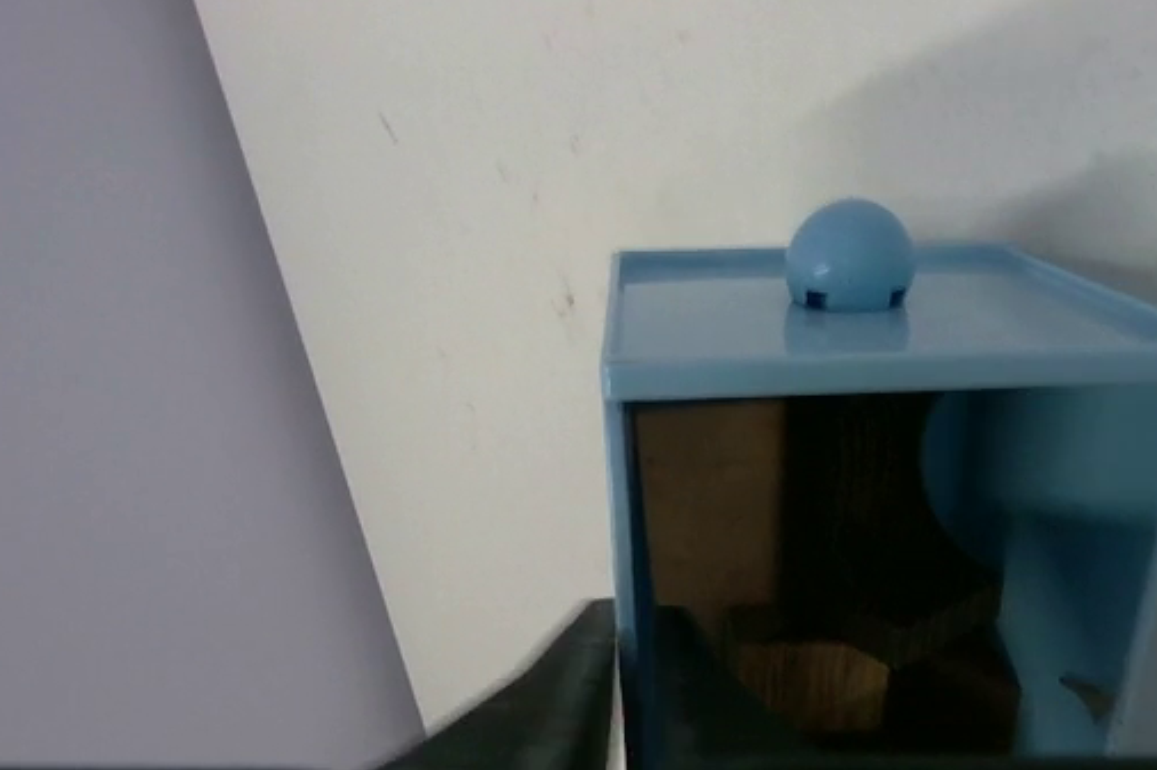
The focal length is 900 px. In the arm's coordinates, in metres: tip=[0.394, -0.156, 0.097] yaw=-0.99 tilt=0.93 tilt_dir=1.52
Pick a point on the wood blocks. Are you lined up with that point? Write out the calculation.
Wood blocks: at (716, 494)
Going straight down, the gripper lands at: (720, 584)
Error right in the image ≈ -0.001 m
Error up in the image ≈ 0.017 m
Image right, in the arm's axes = (cos(yaw), sin(yaw)) = (cos(-0.99), sin(-0.99)) = (0.549, -0.836)
Image up, in the arm's axes = (-sin(yaw), cos(yaw)) = (0.836, 0.549)
Move = error right × image right + error up × image up = -0.001 × (0.549, -0.836) + 0.017 × (0.836, 0.549) = (0.014, 0.010) m
Target = tip + move = (0.394, -0.156) + (0.014, 0.010) = (0.408, -0.146) m
Length of the move = √(0.014² + 0.010²) = 0.017 m
Lined up (within 0.02 m)? 0.017 < 0.02, so yes
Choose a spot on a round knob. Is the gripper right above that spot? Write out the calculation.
Round knob: at (849, 254)
Going straight down, the gripper lands at: (720, 584)
Error right in the image ≈ 0.020 m
Error up in the image ≈ 0.059 m
Image right, in the arm's axes = (cos(yaw), sin(yaw)) = (cos(-0.99), sin(-0.99)) = (0.549, -0.836)
Image up, in the arm's axes = (-sin(yaw), cos(yaw)) = (0.836, 0.549)
Move = error right × image right + error up × image up = 0.020 × (0.549, -0.836) + 0.059 × (0.836, 0.549) = (0.060, 0.016) m
Target = tip + move = (0.394, -0.156) + (0.060, 0.016) = (0.454, -0.140) m
Length of the move = √(0.060² + 0.016²) = 0.062 m
Lined up (within 0.02 m)? 0.062 ≥ 0.02, so no
